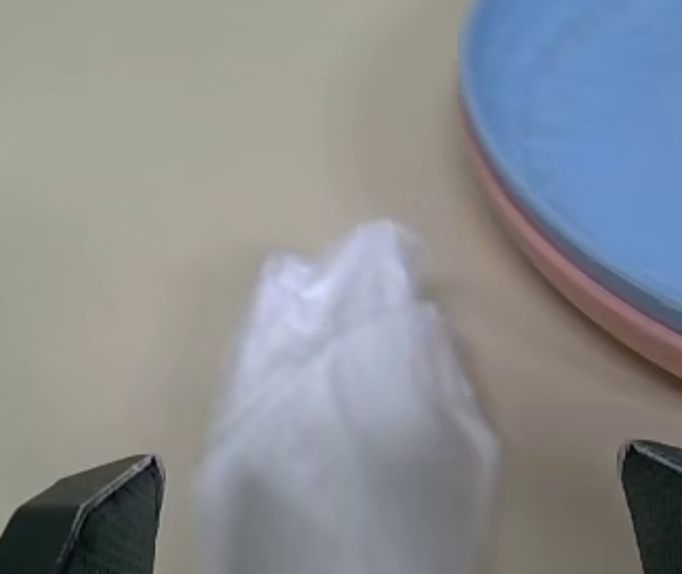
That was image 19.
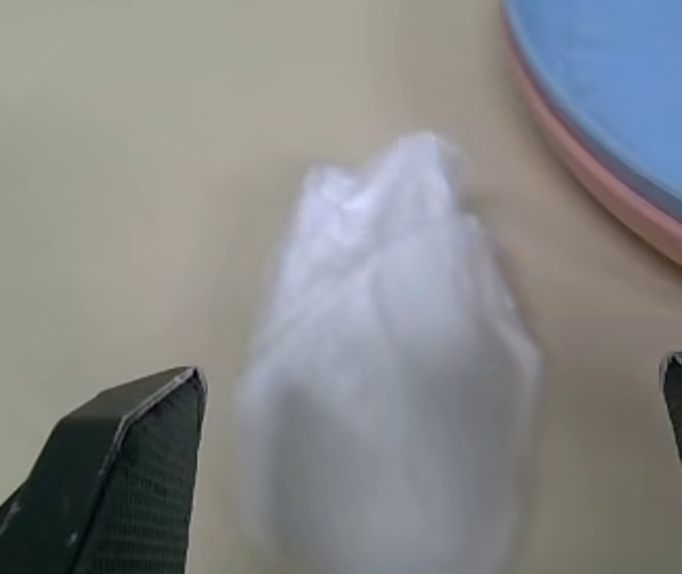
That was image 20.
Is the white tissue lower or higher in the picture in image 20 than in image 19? higher
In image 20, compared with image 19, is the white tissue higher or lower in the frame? higher
